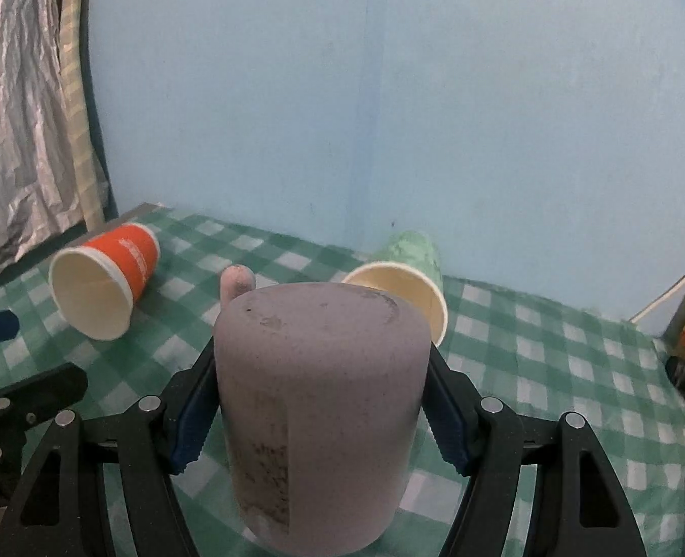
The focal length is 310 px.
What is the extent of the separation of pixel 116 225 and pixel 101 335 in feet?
0.804

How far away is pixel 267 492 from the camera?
78mm

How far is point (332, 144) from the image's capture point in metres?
0.325

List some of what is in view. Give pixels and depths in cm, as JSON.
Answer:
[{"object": "pale pink mug", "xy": [321, 421], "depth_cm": 7.0}]

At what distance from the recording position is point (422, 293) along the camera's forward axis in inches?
8.45

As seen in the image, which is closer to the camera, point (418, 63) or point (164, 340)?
point (164, 340)

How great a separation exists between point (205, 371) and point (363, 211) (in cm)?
29.8

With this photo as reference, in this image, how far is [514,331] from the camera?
0.292 metres

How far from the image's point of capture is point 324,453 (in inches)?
2.83

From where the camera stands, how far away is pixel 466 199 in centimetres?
31.2

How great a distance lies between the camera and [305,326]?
81mm

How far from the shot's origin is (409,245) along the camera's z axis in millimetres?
257

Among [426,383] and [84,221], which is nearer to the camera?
[426,383]

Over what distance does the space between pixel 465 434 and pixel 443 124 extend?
29.5 centimetres

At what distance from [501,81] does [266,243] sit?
1.072 feet

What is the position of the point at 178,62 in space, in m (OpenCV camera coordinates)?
(-0.222, -0.299, 0.312)

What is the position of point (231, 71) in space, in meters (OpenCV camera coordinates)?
(-0.132, -0.254, 0.306)

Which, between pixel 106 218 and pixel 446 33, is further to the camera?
pixel 106 218
